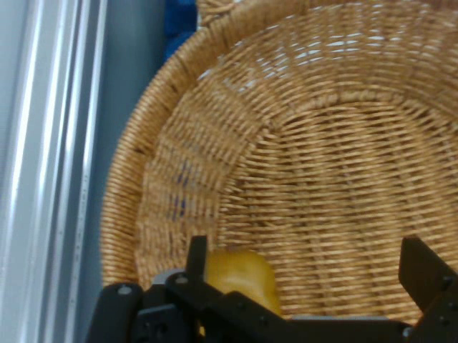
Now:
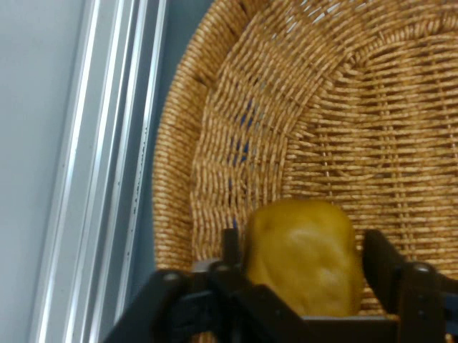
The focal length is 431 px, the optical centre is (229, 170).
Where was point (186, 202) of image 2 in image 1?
[132, 261]
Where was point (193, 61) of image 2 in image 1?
[133, 136]
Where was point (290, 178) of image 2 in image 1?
[224, 229]
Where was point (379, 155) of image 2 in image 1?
[296, 207]
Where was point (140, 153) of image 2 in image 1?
[81, 200]
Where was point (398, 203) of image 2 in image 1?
[314, 248]
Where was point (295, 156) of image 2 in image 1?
[227, 209]
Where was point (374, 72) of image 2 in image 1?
[288, 136]
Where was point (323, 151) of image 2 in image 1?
[251, 205]
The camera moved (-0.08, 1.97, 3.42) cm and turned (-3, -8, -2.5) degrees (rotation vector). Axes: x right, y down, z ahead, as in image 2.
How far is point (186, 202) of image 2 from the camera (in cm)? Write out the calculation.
Match in image 1: (132, 261)
Lens distortion: small
Without the rotation = (132, 261) rotated by (3, 8, 2.5) degrees = (191, 233)
Shift in y = 233 - 202 = 31 px
Pixels from centre = 233 - 170 = 63 px
Depth = (focal length × move down - pixels from centre × move ahead) / shift = (431 × 1.97 - 63 × 3.42) / 31 = (849.07 - 215.46) / 31 = 633.61 / 31 = 20.4 cm
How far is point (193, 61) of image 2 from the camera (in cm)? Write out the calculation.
Match in image 1: (133, 136)
Lens distortion: small
Without the rotation = (133, 136) rotated by (3, 8, 2.5) degrees = (196, 111)
Shift in y = 111 - 61 = 50 px
Pixels from centre = 111 - 170 = -59 px
Depth = (focal length × move down - pixels from centre × move ahead) / shift = (431 × 1.97 - (-59) × 3.42) / 50 = (849.07 - (-201.78)) / 50 = 1050.85 / 50 = 21.0 cm
